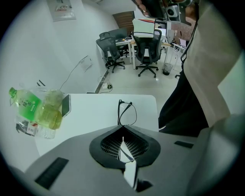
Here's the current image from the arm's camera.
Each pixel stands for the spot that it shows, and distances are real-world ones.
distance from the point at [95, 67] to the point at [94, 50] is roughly 0.407 m
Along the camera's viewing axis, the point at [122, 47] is 1.349 m out.
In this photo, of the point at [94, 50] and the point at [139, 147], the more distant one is the point at [94, 50].
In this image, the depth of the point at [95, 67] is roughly 1.157 m.
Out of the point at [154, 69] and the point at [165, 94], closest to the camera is the point at [165, 94].
